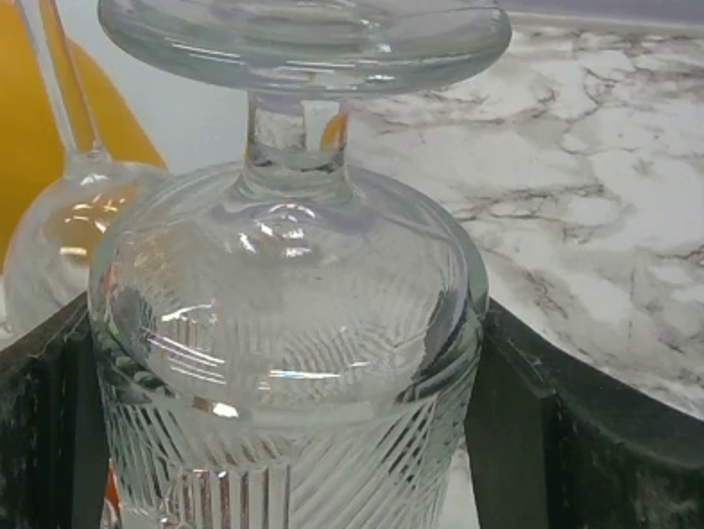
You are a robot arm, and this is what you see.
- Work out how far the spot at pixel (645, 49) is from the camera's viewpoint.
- Approximately 23.7 in
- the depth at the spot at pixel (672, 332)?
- Approximately 17.6 in
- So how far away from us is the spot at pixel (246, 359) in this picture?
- Approximately 3.9 in
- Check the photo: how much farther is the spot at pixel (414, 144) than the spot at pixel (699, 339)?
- Approximately 4.2 in
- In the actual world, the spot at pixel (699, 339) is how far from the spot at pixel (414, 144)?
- Approximately 9.5 in
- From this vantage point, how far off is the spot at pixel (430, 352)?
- Approximately 4.2 in
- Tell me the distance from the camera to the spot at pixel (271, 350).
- Approximately 4.0 in
